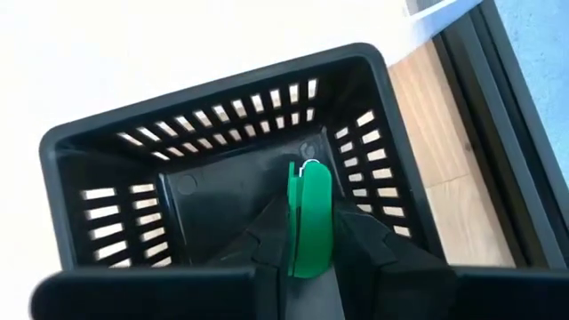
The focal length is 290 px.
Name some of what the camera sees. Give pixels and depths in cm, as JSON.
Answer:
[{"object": "black basket", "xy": [106, 169], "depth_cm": 10.3}, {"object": "green tape", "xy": [309, 218], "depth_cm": 9.1}]

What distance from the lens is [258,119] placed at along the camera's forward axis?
11.7 cm

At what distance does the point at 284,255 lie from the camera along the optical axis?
0.08 metres

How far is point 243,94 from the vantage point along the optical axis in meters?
0.10

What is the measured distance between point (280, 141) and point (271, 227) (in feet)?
0.23

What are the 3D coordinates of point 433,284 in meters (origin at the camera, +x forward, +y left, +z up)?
(0.043, -0.023, -0.019)

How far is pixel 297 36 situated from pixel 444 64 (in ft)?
0.24

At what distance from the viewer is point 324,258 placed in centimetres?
8.9

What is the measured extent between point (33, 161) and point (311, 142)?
0.14 meters

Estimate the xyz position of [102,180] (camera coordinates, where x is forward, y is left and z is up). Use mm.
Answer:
(100, 63, -7)

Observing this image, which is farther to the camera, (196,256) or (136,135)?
(196,256)

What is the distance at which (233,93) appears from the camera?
0.312 feet

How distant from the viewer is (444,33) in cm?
14.1

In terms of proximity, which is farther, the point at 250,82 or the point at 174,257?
the point at 174,257

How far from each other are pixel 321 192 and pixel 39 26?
17.3 cm

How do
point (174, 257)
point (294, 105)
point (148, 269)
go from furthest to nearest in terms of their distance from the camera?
point (174, 257) > point (294, 105) > point (148, 269)

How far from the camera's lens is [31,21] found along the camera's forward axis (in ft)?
0.50

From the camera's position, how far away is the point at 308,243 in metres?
0.09
